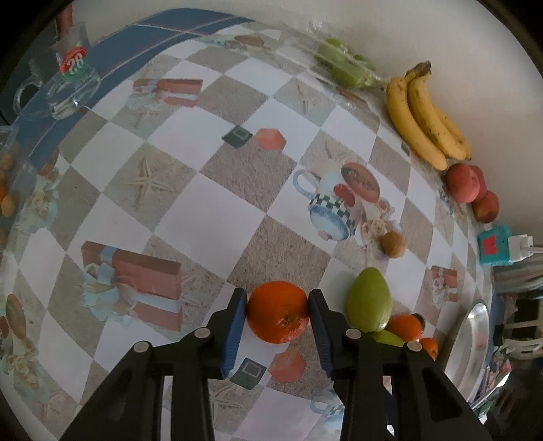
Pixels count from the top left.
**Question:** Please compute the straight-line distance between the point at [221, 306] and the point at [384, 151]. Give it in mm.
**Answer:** 251 millimetres.

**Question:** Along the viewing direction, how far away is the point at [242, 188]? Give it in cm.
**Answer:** 16.2 centimetres.

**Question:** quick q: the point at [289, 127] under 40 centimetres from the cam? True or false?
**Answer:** True.

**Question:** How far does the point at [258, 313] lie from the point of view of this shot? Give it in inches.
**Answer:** 4.3 inches.

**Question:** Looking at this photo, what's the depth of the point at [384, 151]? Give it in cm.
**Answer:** 22.2 centimetres.

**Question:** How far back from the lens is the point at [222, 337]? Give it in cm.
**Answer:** 7.6 centimetres.

